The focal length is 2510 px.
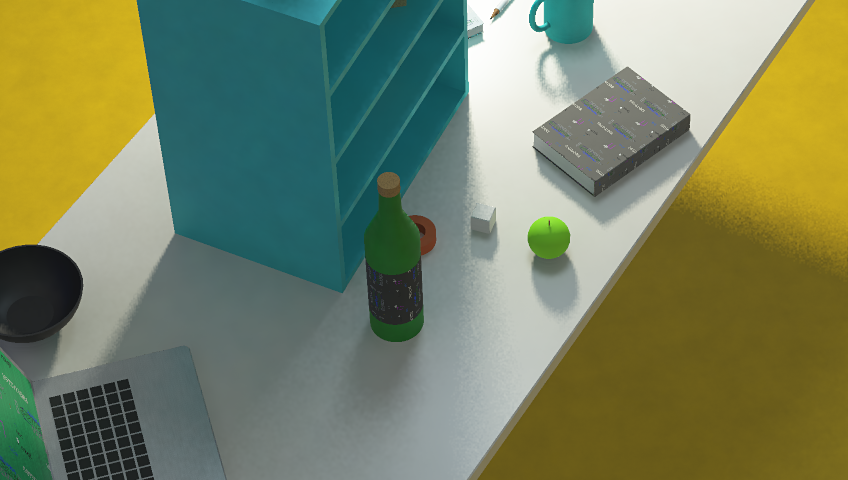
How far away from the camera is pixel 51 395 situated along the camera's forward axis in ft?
11.320

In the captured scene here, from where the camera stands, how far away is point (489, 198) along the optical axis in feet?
12.044

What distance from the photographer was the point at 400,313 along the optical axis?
136.13 inches

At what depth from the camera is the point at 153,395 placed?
11.304ft

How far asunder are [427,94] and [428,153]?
113 mm

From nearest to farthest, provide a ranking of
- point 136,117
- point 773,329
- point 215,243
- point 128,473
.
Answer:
point 128,473 → point 215,243 → point 773,329 → point 136,117

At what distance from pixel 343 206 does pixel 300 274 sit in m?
0.152

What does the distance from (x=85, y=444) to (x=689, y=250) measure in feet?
4.810

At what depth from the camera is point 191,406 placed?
11.259 ft

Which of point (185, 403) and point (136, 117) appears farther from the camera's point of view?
point (136, 117)

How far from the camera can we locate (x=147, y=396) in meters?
3.445

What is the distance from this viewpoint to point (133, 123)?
4731 millimetres

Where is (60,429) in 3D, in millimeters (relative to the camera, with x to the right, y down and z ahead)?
(-495, 258, 3412)

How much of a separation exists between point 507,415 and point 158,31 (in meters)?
0.702

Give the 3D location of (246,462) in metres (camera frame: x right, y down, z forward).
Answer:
(-0.240, 0.300, 3.384)

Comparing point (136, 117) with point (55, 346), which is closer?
point (55, 346)

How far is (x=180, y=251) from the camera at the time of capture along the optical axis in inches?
142.66
